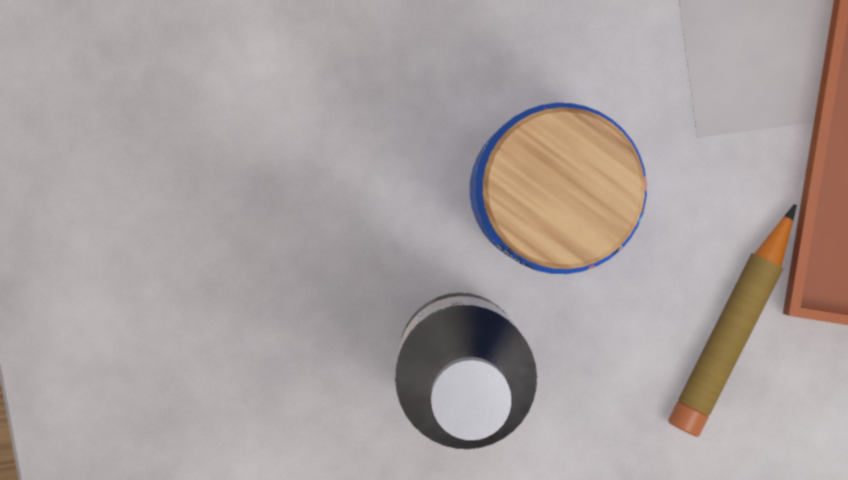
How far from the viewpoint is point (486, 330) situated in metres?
0.837

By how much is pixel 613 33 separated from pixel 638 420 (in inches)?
7.46

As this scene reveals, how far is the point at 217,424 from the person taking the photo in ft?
3.268

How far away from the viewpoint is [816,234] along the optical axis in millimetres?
990

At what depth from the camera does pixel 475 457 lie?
3.269 feet

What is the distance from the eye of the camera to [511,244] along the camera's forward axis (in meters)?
0.854

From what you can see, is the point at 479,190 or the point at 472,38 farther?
the point at 472,38

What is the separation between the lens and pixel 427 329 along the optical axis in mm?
848

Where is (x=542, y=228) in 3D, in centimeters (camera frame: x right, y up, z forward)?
(5.0, 0.5, 85.3)

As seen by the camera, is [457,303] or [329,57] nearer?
[457,303]

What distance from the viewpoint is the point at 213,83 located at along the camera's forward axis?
99.3 cm

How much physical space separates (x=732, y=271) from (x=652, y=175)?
0.061 meters

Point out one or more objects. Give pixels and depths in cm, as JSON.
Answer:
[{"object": "marker", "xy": [732, 330], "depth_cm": 97.8}]

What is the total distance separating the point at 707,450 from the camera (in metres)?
0.996

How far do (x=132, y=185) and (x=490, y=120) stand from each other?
0.178m

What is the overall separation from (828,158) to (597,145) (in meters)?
0.185

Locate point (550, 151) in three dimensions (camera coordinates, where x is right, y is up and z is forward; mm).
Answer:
(53, 37, 853)

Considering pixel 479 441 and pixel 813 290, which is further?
pixel 813 290
